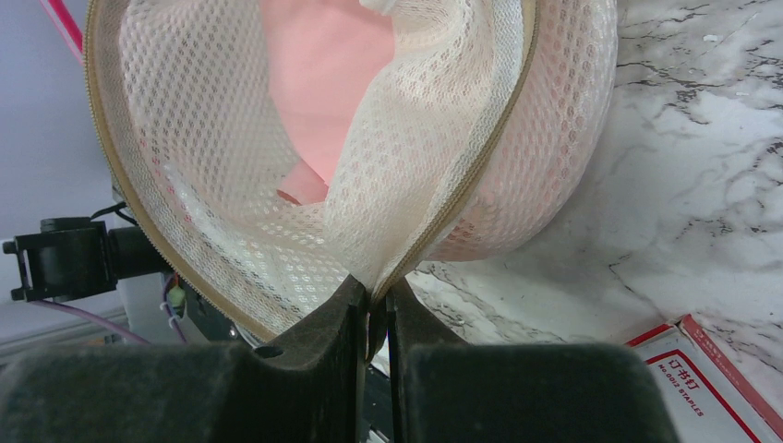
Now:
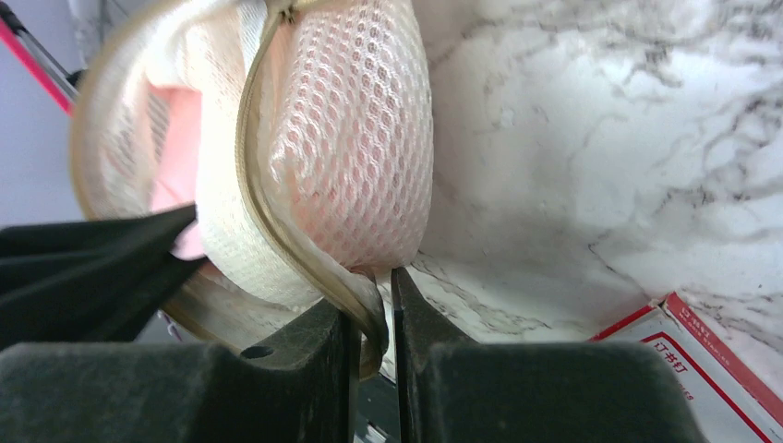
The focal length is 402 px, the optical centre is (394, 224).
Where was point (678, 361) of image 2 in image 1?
[690, 378]
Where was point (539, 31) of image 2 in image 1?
hidden
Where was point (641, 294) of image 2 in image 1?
[657, 315]
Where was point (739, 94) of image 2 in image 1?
[761, 136]
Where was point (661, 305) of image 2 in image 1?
[678, 324]
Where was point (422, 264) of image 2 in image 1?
[442, 273]
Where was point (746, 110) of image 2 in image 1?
[767, 150]
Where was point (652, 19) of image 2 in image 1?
[685, 61]
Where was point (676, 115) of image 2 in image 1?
[701, 151]
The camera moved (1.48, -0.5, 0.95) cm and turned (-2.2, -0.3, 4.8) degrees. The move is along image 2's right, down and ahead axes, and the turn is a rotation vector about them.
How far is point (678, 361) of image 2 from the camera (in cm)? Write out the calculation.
Same point in image 1: (690, 378)
Lens distortion: small
With the camera's turn undone = (690, 378) rotated by (2.2, 0.3, -4.8) degrees = (701, 336)
Parallax in y = 336 - 361 = -25 px
Pixels from centre = 336 - 224 = 112 px
Depth = (focal length * move down - pixels from centre * move ahead) / parallax = (402 * (-0.5) - 112 * 0.95) / (-25) = (-201 - 106.4) / (-25) = -307.4 / (-25) = 12.3 cm
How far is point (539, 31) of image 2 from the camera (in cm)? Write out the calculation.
Same point in image 1: hidden, so can't triangulate
Depth: about 14.4 cm
